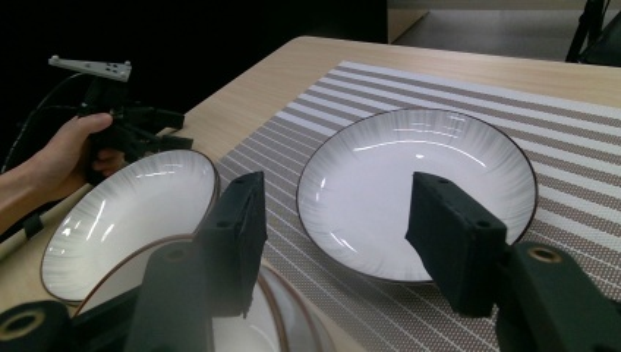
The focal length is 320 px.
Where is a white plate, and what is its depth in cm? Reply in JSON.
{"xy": [355, 187], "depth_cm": 29.6}
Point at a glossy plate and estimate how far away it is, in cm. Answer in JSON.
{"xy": [281, 326], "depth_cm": 10.1}
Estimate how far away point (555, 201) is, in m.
0.239
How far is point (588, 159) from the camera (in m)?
0.257
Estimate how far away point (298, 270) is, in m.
0.262
